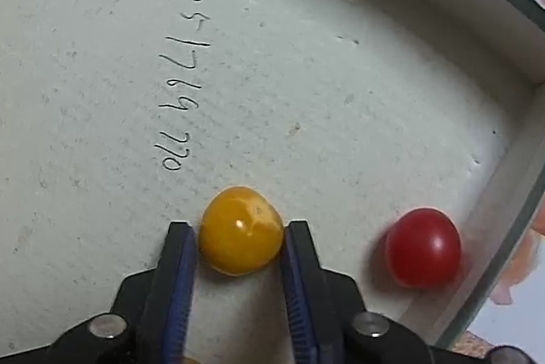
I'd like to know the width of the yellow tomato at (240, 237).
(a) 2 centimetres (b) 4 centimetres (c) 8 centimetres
(a) 2 centimetres
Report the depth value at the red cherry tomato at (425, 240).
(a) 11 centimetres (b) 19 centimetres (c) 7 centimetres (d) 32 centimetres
(a) 11 centimetres
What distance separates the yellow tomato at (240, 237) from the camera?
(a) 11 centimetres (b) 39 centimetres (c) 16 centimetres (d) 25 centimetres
(a) 11 centimetres
